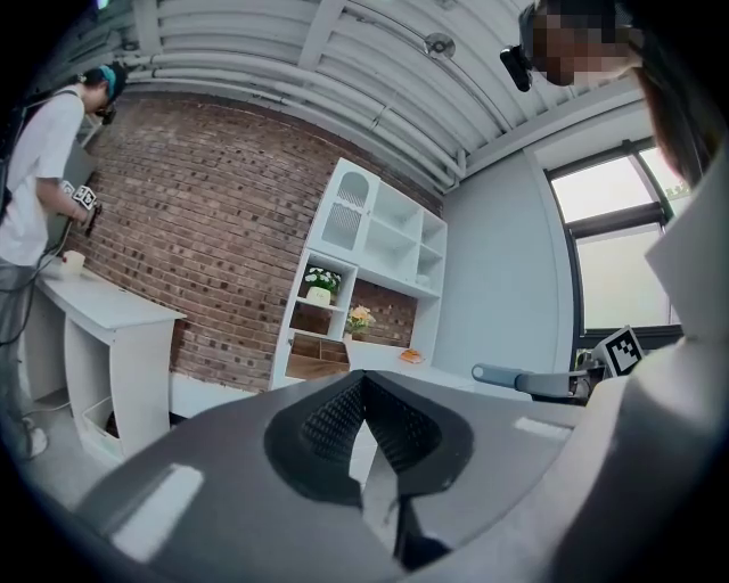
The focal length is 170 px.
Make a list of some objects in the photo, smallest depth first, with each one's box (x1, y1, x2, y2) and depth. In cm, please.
1. white flower pot: [306, 287, 331, 306], 86.2 cm
2. white cabinet: [308, 159, 380, 262], 90.1 cm
3. orange flower bouquet: [346, 305, 376, 336], 94.5 cm
4. white cabinet: [271, 247, 358, 388], 99.4 cm
5. white desk: [344, 339, 531, 401], 104.1 cm
6. orange object: [400, 348, 425, 364], 117.9 cm
7. white cabinet: [359, 182, 423, 285], 134.3 cm
8. white cabinet: [416, 211, 447, 296], 144.7 cm

